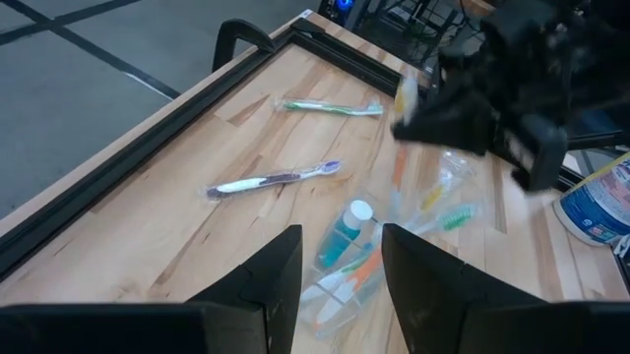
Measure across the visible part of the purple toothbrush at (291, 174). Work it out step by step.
Real size ≈ 18.2 cm
Endpoints: (206, 194), (339, 164)
Size in pixels = √((339 - 206)² + (194 - 164)²) = 136 px
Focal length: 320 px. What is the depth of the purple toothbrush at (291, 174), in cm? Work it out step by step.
Distance from the camera = focal length · real size / size in pixels = 320 · 18.2 / 136 = 42.8 cm
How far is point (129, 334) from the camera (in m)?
0.035
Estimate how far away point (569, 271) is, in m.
0.504
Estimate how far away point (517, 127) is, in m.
0.238
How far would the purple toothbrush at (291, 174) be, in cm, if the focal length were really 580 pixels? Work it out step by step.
Distance from the camera = focal length · real size / size in pixels = 580 · 18.2 / 136 = 77.6 cm
